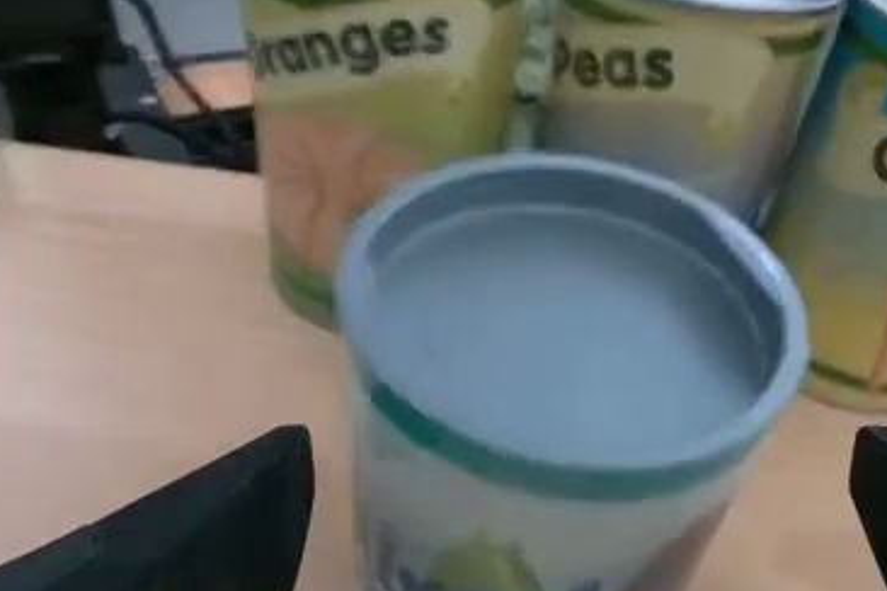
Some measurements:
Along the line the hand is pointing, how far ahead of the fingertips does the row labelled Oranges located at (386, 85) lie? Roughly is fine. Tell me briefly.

76 mm ahead.

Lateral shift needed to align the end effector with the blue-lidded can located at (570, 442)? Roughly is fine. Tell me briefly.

Probably 5 mm to the left.

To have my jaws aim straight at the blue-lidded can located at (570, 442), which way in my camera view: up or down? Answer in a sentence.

Camera frame says up.

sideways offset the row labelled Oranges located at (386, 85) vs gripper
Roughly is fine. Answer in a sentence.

My estimate is 39 mm to the left.

